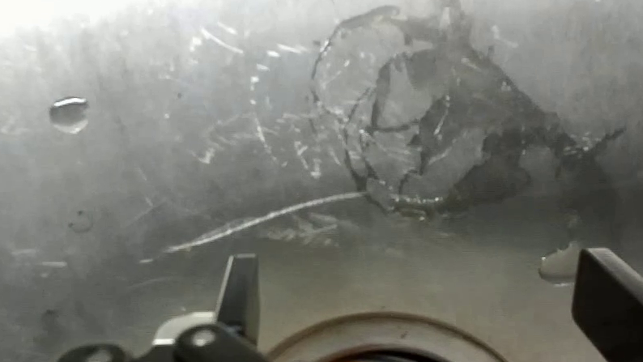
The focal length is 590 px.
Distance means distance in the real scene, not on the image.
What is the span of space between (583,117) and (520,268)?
4.5 cm

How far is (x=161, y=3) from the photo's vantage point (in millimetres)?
162

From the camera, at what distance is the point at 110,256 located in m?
0.17

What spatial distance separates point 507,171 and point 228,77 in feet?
0.27

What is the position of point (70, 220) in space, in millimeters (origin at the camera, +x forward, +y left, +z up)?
(174, 74, -12)

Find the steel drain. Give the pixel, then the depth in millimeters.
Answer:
[381, 332], 180 millimeters

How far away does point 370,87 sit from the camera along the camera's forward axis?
16.5 centimetres

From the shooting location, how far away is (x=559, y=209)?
0.555 feet

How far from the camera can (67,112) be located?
16.8cm

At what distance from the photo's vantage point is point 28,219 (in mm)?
174

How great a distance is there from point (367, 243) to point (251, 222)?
34 mm

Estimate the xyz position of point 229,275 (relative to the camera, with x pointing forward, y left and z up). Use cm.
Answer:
(14.3, 2.2, -2.3)

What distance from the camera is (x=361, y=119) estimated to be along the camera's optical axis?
16.6 centimetres

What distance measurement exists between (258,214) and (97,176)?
0.05 meters

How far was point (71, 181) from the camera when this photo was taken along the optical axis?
17.1 centimetres
